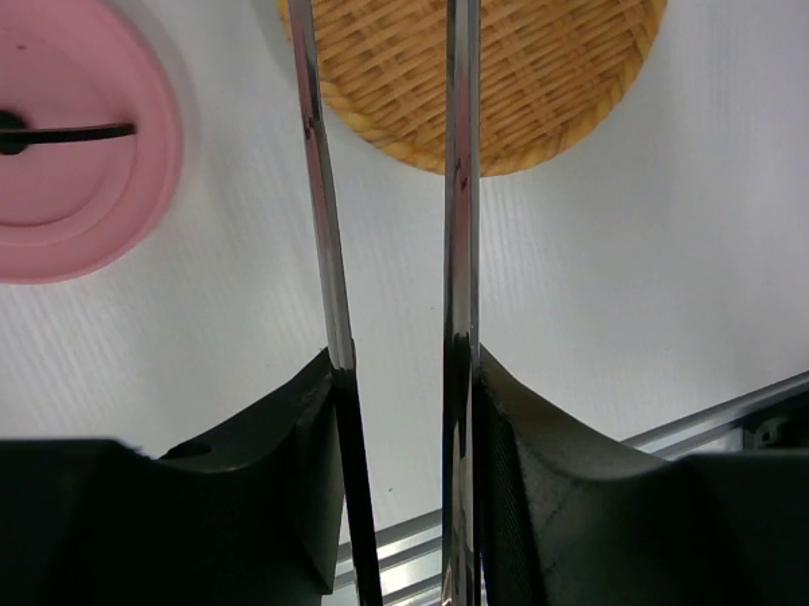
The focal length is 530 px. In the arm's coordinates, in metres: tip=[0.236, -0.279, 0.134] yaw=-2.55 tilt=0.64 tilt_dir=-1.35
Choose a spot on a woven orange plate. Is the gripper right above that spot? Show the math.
Woven orange plate: at (570, 27)
Going straight down, the gripper lands at: (345, 259)
Offset right in the picture ≈ 0.105 m
Offset up in the picture ≈ 0.106 m
Picture right, in the arm's axes = (cos(yaw), sin(yaw)) = (cos(-2.55), sin(-2.55)) = (-0.830, -0.558)
Picture up, in the arm's axes = (-sin(yaw), cos(yaw)) = (0.558, -0.830)
Move = offset right × picture right + offset up × picture up = 0.105 × (-0.830, -0.558) + 0.106 × (0.558, -0.830) = (-0.028, -0.147) m
New position = tip + move = (0.236, -0.279) + (-0.028, -0.147) = (0.208, -0.426) m
Length of the move = √((-0.028)² + (-0.147)²) = 0.150 m
Lined up (within 0.02 m)? 0.150 ≥ 0.02, so no
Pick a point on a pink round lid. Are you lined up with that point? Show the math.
Pink round lid: at (55, 208)
Going straight down, the gripper lands at: (345, 259)
Offset right in the picture ≈ -0.119 m
Offset up in the picture ≈ 0.033 m
Picture right, in the arm's axes = (cos(yaw), sin(yaw)) = (cos(-2.55), sin(-2.55)) = (-0.830, -0.558)
Picture up, in the arm's axes = (-sin(yaw), cos(yaw)) = (0.558, -0.830)
Move = offset right × picture right + offset up × picture up = -0.119 × (-0.830, -0.558) + 0.033 × (0.558, -0.830) = (0.117, 0.039) m
New position = tip + move = (0.236, -0.279) + (0.117, 0.039) = (0.353, -0.240) m
Length of the move = √(0.117² + 0.039²) = 0.123 m
Lined up (within 0.02 m)? 0.123 ≥ 0.02, so no
